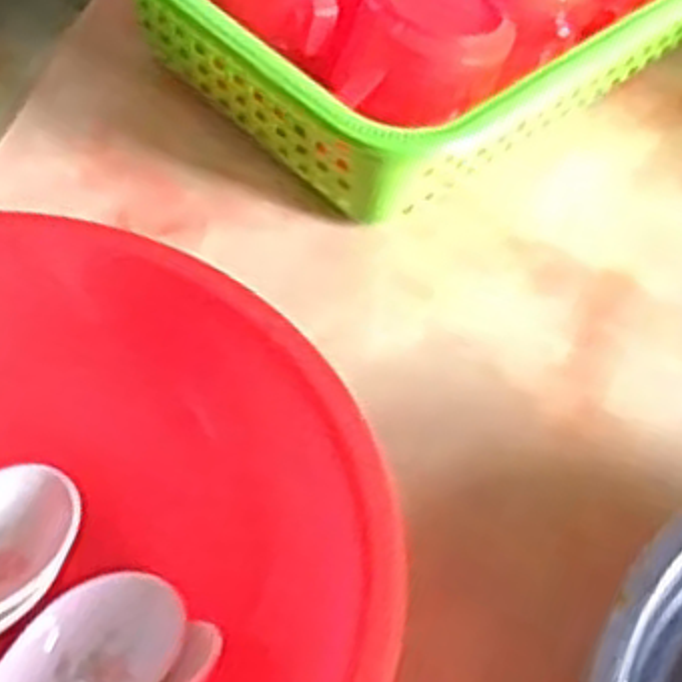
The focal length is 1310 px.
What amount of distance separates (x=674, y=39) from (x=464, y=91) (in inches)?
6.47

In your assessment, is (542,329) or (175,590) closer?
(175,590)

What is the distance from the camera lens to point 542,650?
46.6 cm

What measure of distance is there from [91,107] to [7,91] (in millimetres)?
42

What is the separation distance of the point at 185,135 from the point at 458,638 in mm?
266

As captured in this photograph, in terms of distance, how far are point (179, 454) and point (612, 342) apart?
0.208 metres

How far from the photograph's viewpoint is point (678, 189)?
0.623 metres

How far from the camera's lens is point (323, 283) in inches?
21.73

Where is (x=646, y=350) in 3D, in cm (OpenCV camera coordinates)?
(12.5, 0.3, 55.4)

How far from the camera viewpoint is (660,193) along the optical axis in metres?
0.617

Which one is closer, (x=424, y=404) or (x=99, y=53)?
(x=424, y=404)

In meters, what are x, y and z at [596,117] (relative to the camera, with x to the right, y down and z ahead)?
(0.120, -0.106, 0.634)

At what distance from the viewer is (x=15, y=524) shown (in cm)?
43.7

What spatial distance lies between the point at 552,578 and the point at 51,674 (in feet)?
0.603

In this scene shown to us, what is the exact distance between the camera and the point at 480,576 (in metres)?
0.481

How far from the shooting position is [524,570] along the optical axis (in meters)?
0.485

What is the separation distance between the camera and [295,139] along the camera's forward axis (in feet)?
1.823

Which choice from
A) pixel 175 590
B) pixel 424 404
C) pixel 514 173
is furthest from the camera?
pixel 514 173

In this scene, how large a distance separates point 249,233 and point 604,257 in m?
0.157

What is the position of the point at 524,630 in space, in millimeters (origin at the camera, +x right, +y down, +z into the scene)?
(64, 102, 470)

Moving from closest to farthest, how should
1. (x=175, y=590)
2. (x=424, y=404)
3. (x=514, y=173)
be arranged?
(x=175, y=590)
(x=424, y=404)
(x=514, y=173)

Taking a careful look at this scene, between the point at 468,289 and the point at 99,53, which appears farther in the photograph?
the point at 99,53

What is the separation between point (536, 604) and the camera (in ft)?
1.566
